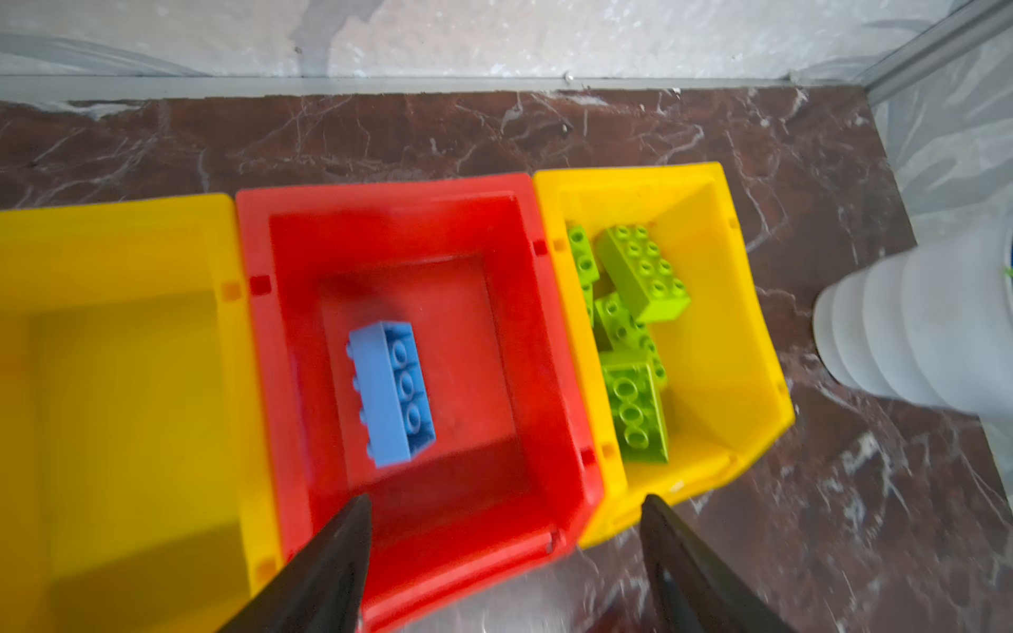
If the studs-up brick near (656, 295) stays put and the blue studded plastic brick near (395, 414) is nudged so they touch, which way is the blue studded plastic brick near (395, 414) nudged, right or left, as the camera sees it?
=> right
If objects in the photo were listed from top to bottom, which of the blue studded plastic brick near (395, 414) or the studs-up brick near (656, 295) would come earlier?
=> the studs-up brick
To widen the gap between the blue studded plastic brick near (395, 414) and the studs-up brick near (656, 295), which way in the picture should the blue studded plastic brick near (395, 414) be slid, right or left?
=> left
If this image loads line by line from the top down, which of the studs-up brick near (656, 295) or the blue studded plastic brick near (395, 414) appears on screen first?
=> the studs-up brick
